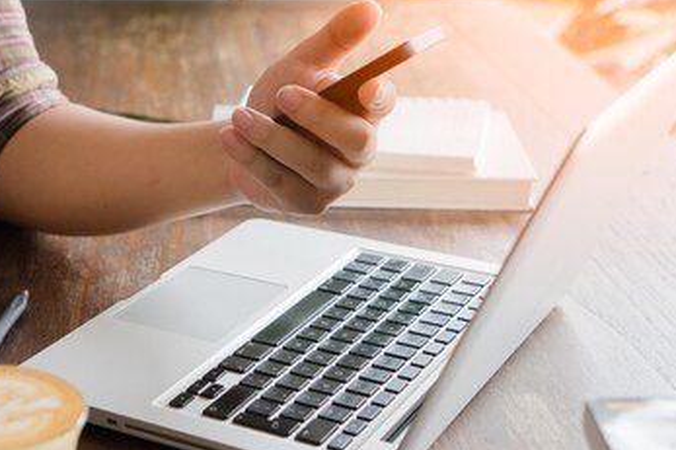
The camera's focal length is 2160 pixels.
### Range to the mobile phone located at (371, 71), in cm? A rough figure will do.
About 126 cm.

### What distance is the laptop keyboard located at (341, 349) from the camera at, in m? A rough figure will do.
Its depth is about 1.25 m.

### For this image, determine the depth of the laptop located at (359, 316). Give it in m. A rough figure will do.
About 1.31 m from the camera.

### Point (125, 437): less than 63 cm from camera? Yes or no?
no

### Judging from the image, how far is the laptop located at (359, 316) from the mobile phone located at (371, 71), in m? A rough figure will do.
Approximately 0.16 m.

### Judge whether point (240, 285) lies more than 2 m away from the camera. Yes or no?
no

